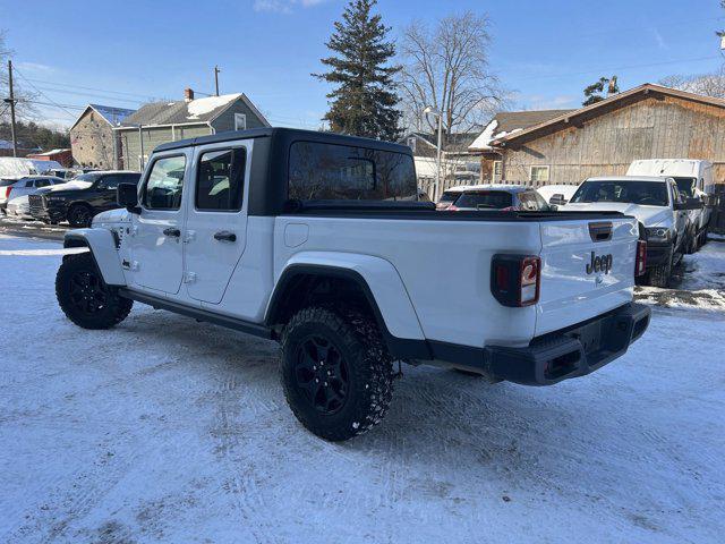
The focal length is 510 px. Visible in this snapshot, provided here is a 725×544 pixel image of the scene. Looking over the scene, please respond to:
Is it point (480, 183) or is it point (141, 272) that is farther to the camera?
point (480, 183)

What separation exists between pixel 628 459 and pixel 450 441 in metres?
1.05

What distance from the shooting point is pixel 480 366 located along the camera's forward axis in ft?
8.18

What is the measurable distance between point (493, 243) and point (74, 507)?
241cm

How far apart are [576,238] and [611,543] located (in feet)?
4.77

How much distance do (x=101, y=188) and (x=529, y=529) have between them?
16821mm

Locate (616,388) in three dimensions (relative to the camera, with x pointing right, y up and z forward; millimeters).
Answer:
(2052, -937, 4109)

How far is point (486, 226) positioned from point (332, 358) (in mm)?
1295

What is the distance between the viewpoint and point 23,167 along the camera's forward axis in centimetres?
3838

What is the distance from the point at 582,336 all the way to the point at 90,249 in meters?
4.62

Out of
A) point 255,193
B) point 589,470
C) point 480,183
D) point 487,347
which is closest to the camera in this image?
point 487,347

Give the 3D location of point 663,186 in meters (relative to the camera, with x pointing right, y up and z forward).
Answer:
(5.43, 1.54, 9.19)

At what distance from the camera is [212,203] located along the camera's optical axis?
3834 millimetres

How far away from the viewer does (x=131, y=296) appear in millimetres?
4832

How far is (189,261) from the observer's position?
4.03 metres

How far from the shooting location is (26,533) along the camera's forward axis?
2.32 meters

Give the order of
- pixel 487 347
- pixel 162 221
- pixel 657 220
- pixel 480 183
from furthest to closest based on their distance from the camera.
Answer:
1. pixel 480 183
2. pixel 657 220
3. pixel 162 221
4. pixel 487 347

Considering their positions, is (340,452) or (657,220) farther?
(657,220)

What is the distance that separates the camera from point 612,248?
120 inches

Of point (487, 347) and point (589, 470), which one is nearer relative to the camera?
point (487, 347)

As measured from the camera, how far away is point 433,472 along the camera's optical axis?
2.90m

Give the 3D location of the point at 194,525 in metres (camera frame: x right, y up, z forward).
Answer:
(-0.79, -1.19, 2.40)

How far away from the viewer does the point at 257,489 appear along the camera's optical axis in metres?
2.69
